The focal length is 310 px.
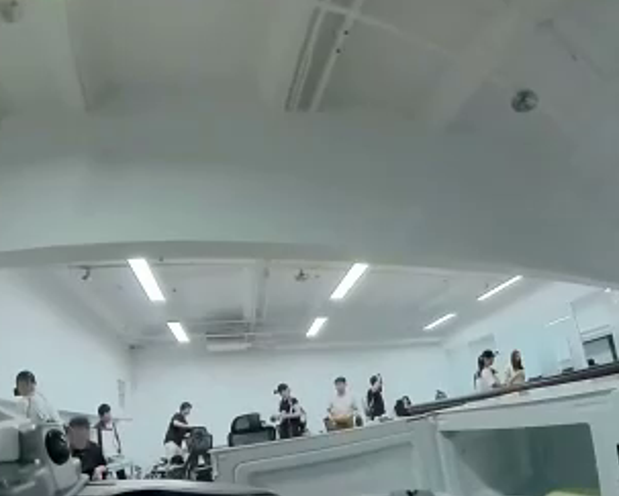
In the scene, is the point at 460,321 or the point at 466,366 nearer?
the point at 466,366

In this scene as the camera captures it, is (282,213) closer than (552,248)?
Yes

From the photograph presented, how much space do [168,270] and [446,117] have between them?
150.52 inches

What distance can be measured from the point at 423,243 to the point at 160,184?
190.4 centimetres

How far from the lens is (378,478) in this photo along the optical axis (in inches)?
14.97

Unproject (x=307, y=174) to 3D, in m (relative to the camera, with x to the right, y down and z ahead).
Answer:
(-0.024, -0.540, 2.417)

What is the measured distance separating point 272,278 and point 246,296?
72.3cm

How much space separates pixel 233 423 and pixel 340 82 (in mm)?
3049

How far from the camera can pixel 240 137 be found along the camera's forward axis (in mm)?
2480

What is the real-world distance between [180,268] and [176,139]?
7.811 ft

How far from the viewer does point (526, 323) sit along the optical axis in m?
4.402

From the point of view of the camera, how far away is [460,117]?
103.63 inches

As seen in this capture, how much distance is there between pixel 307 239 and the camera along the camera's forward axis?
215.3cm

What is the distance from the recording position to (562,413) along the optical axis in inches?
8.44

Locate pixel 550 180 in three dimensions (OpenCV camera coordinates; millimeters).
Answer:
(2618, -958, 2911)

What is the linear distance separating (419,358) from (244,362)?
3197 millimetres

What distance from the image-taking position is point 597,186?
8.955 feet

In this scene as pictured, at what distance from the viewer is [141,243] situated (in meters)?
1.979

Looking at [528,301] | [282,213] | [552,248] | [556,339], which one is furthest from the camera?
[528,301]

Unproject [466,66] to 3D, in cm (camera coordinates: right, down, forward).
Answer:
(115.3, -159.0, 231.7)

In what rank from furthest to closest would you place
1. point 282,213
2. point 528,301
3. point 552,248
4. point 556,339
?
point 528,301
point 556,339
point 552,248
point 282,213

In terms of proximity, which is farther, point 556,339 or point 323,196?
point 556,339

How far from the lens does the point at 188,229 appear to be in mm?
2044
